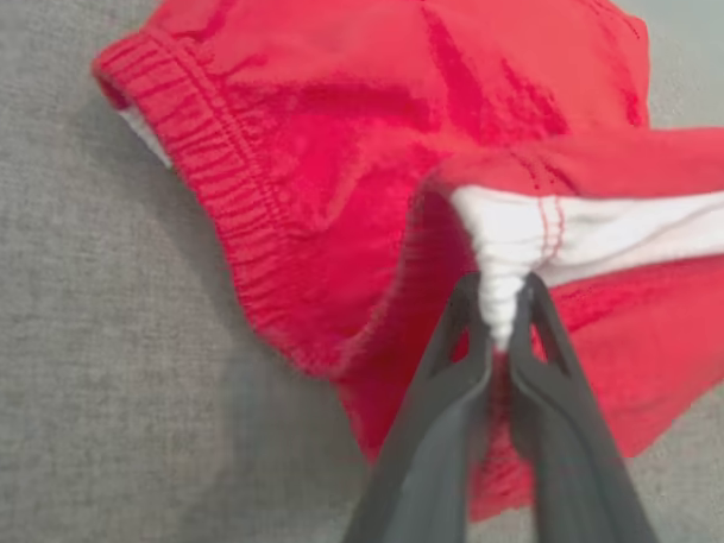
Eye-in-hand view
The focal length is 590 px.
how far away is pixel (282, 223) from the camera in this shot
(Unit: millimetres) 164 millimetres
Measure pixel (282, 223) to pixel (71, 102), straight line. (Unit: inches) 2.4 inches
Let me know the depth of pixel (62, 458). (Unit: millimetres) 135 millimetres
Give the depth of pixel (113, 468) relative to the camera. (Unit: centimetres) 13.9 centimetres
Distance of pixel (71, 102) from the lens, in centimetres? 16.1 centimetres
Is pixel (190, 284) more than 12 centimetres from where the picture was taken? yes
